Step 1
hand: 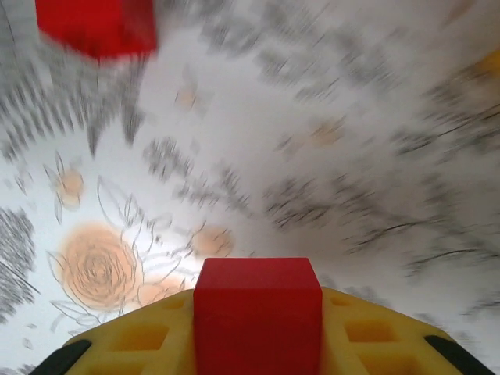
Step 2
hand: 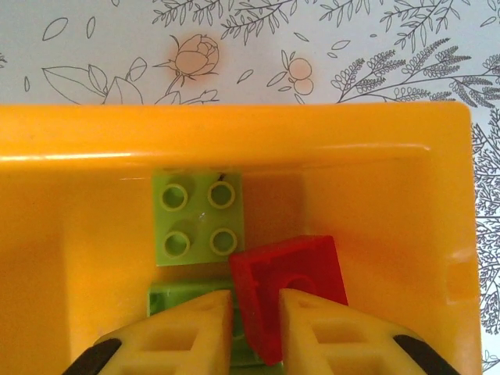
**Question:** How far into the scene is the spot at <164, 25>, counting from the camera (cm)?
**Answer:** ~12.5 cm

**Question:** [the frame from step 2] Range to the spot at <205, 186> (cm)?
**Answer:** ~10.5 cm

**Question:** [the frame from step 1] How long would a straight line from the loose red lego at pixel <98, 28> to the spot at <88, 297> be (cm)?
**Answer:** ~12.0 cm

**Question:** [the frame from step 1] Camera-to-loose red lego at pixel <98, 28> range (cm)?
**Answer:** ~10.6 cm

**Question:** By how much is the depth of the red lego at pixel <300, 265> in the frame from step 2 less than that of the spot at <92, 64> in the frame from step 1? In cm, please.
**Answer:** 4.0 cm

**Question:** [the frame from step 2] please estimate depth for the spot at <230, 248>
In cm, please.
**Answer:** ~10.7 cm

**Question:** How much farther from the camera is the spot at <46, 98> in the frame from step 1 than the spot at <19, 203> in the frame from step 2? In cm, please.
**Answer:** 5.3 cm

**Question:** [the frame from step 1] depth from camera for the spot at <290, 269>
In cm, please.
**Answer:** ~8.4 cm

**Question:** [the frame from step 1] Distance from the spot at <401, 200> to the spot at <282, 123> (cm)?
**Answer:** ~6.0 cm

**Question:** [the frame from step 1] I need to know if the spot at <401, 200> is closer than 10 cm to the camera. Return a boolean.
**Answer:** false

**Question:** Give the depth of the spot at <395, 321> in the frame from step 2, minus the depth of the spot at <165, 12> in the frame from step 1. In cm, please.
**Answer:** -6.3 cm

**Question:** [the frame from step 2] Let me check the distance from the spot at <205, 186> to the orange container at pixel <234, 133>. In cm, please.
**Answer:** ~5.6 cm

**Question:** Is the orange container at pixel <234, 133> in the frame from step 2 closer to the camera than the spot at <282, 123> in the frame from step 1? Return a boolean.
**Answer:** true

